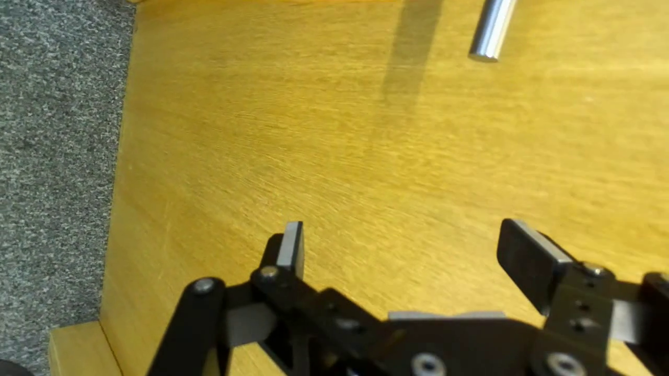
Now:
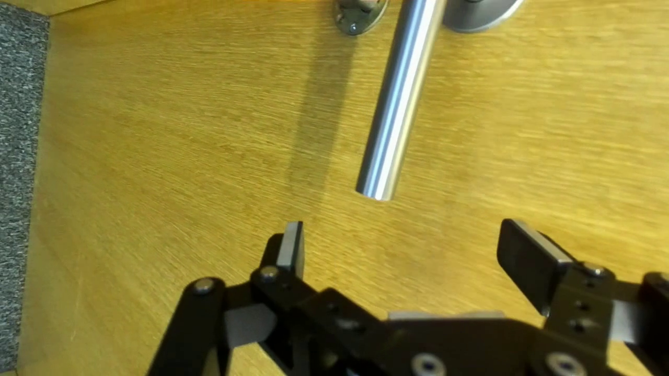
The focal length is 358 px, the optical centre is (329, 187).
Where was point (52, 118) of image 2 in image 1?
[137, 92]
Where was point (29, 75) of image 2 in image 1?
[118, 55]
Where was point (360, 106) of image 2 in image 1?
[455, 19]
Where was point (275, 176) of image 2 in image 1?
[370, 93]
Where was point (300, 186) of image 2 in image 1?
[395, 96]
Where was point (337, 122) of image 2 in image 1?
[431, 36]
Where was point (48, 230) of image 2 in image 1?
[134, 190]
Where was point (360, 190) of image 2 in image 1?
[474, 50]
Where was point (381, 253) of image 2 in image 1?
[473, 133]
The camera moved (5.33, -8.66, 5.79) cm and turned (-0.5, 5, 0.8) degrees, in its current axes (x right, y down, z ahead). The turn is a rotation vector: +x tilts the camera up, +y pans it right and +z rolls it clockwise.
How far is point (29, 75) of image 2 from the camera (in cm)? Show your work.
Same point in image 1: (118, 55)
Lens distortion: small
Corrected for the turn = (118, 55) rotated by (0.5, -5, -0.8) degrees = (71, 47)
Disparity in x = 71 − 29 = 42 px
Pixels from centre = 71 − 329 = -258 px
Depth = (focal length × move right − pixels from centre × move ahead) / disparity = (358 × 5.33 − (-258) × 5.79) / 42 = (1908.14 − (-1493.82)) / 42 = 3401.96 / 42 = 81.0 cm
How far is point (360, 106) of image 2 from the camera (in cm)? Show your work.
Same point in image 1: (455, 19)
Lens distortion: small
Corrected for the turn = (455, 19) rotated by (0.5, -5, -0.8) degrees = (419, 18)
Disparity in y = 18 − 106 = -88 px
Pixels from centre = 18 − 187 = -169 px
Depth = (focal length × move down − pixels from centre × move ahead) / disparity = (358 × (-8.66) − (-169) × 5.79) / (-88) = (-3100.28 − (-978.51)) / (-88) = -2121.77 / (-88) = 24.1 cm
